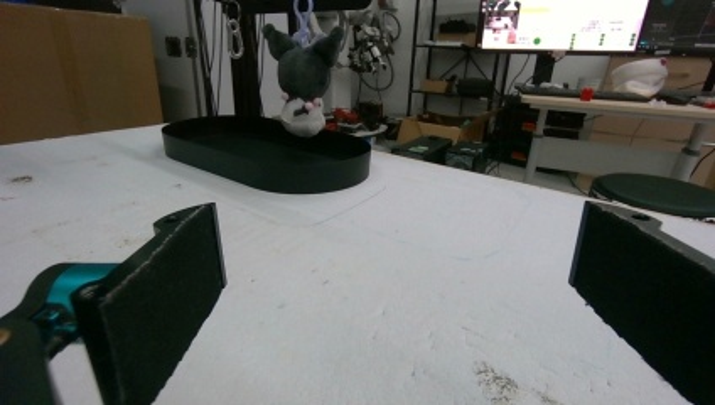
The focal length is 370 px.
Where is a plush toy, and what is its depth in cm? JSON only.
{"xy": [306, 63], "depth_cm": 41.1}
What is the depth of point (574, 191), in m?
2.224
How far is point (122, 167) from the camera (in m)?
0.410
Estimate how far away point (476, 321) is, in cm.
19.7
